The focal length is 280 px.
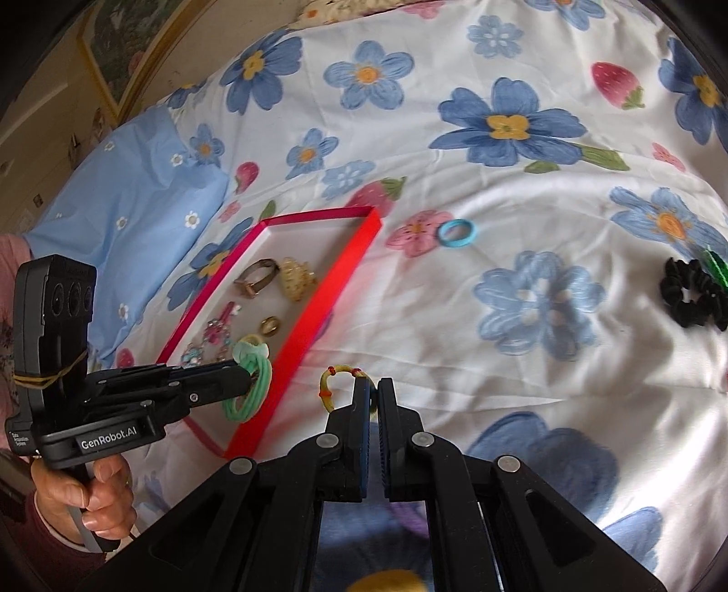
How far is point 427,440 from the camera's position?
7.7 cm

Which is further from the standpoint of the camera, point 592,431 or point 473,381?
point 473,381

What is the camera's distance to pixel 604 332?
0.475 ft

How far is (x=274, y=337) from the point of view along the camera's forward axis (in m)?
0.27

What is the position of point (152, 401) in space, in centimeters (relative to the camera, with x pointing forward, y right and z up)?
(10.5, -10.9, -4.5)

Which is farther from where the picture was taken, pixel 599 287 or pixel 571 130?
pixel 571 130

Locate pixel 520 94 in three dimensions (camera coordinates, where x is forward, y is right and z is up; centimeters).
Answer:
(34.4, 28.2, 40.6)

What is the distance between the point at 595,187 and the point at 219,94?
0.86m

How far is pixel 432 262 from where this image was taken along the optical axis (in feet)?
0.86

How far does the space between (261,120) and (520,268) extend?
0.68 metres

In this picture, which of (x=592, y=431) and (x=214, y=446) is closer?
(x=592, y=431)

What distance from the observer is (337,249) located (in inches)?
12.51

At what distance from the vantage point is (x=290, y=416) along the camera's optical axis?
0.655 ft

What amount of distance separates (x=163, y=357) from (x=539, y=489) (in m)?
0.40

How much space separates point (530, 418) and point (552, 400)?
19 mm

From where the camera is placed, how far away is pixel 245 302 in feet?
1.07

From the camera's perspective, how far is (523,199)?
258mm

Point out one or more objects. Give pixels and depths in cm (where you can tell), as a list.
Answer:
- green clip (716, 268)
- red-rimmed tray (328, 291): 24.9 cm
- green hair tie (263, 383)
- blue pillow (123, 214)
- blue hair band (456, 233)
